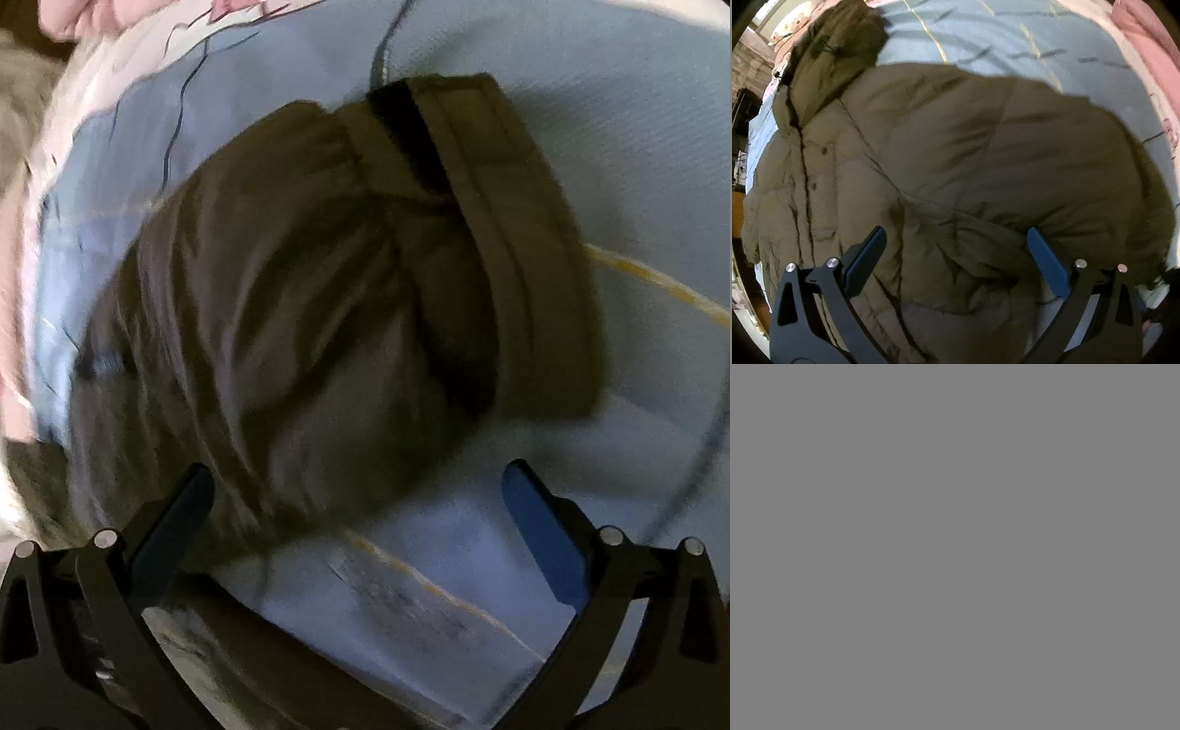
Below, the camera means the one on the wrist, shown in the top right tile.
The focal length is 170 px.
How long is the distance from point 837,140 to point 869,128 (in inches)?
2.15

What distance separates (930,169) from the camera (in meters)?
0.148

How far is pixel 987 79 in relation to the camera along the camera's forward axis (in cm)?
14.9

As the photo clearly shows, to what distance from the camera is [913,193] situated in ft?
0.504

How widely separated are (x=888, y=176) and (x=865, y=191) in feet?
0.106

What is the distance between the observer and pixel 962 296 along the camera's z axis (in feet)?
0.460

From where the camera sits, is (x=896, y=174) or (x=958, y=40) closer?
(x=896, y=174)

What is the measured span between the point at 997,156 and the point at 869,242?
0.112 metres

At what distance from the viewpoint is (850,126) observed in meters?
0.177

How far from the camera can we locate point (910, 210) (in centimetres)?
15.7

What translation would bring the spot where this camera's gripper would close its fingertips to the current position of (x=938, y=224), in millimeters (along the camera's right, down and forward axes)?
(-16, 5, 19)

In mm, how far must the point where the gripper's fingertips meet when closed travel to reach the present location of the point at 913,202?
48

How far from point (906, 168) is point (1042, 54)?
0.253 meters

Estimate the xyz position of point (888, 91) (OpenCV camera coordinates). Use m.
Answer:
(-0.080, -0.104, 0.172)

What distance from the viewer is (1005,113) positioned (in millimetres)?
137

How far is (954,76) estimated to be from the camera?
161mm

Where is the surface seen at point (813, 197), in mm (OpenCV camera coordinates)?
(-197, 24, 176)

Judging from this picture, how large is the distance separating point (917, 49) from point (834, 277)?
0.300 metres

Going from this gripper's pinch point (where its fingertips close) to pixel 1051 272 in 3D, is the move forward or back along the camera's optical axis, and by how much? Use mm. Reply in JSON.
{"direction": "back", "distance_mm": 55}

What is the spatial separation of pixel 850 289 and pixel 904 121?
0.151 metres

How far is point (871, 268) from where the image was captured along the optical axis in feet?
0.278

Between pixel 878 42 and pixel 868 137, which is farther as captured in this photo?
pixel 878 42

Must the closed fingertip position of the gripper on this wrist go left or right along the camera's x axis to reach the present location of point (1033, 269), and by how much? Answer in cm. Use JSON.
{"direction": "right", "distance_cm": 6.9}

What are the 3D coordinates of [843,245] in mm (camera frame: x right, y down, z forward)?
(-131, 76, 159)
